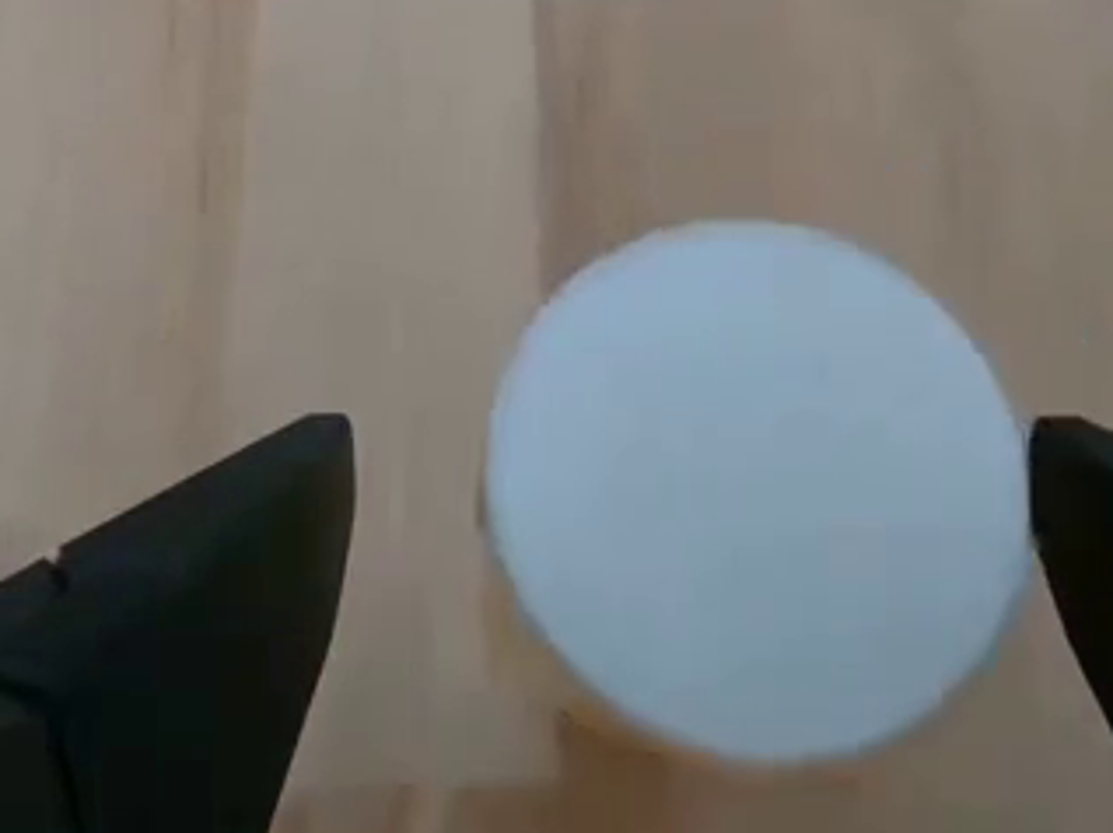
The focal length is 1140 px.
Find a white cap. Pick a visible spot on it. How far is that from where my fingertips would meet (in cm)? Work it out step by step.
Where the fingertips would meet: at (705, 456), depth ≈ 10.9 cm
White cap: at (757, 446), depth ≈ 9.1 cm
Forward = object depth - fingertip depth = 9.1 - 10.9 = -1.8 cm
Right of the fingertips ≈ 0.2 cm
Down from the fingertips ≈ -0.4 cm
Distance = √(forward² + right² + down²) = √((-1.8)² + 0.2² + (-0.4)²) = 1.9 cm
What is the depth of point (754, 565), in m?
0.09
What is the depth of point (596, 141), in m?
0.18
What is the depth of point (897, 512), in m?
0.09
